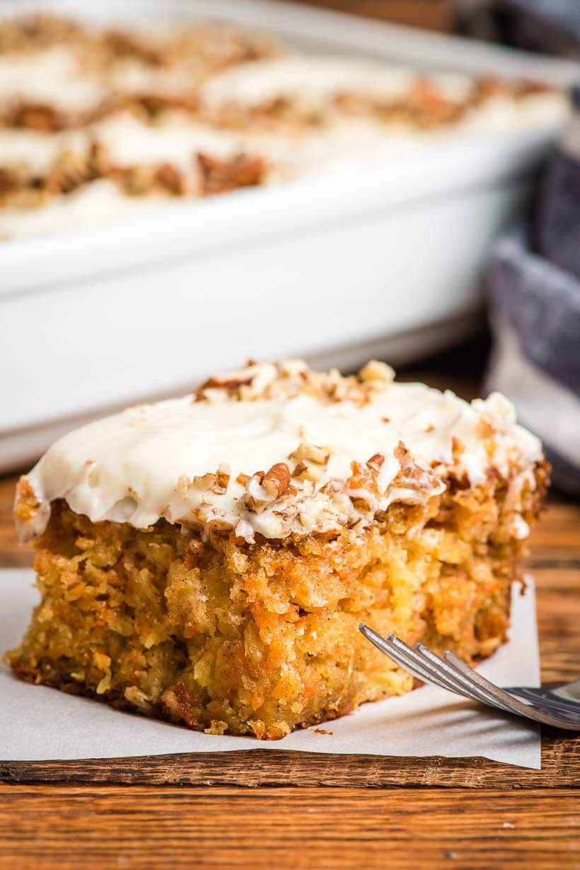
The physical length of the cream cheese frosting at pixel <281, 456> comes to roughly 3.5 inches.
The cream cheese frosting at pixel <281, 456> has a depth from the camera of 13.6 inches.
